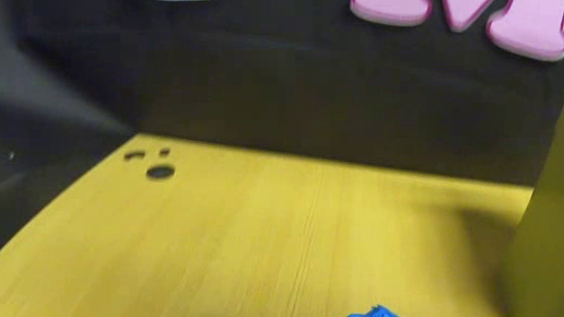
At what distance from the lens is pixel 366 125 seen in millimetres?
580

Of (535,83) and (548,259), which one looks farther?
(535,83)

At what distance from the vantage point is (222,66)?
0.56 meters

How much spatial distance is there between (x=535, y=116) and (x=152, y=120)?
0.72 m

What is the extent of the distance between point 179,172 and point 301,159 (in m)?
0.23

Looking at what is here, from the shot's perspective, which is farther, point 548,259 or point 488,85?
point 488,85

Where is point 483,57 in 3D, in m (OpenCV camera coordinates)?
(0.302, -0.184, 0.454)

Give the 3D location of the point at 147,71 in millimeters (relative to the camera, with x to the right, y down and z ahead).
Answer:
(-254, -177, 593)

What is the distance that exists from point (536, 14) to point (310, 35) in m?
0.35

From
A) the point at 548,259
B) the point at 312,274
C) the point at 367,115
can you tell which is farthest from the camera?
the point at 367,115

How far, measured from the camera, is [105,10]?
1.683 feet

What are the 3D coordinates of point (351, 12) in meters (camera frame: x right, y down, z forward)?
(0.090, -0.241, 0.460)

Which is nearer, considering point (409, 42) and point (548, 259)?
point (548, 259)

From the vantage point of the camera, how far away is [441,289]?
1.211 ft

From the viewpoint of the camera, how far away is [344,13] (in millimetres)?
464

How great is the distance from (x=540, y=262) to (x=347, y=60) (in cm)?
41.9

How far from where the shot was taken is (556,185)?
0.28 m

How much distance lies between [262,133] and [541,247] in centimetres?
49.4

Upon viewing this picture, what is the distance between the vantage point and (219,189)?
0.56 meters

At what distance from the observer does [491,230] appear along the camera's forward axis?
0.47 metres

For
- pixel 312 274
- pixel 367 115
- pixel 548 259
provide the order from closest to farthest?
pixel 548 259, pixel 312 274, pixel 367 115

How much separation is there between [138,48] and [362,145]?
0.45 meters

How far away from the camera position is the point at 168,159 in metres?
0.64
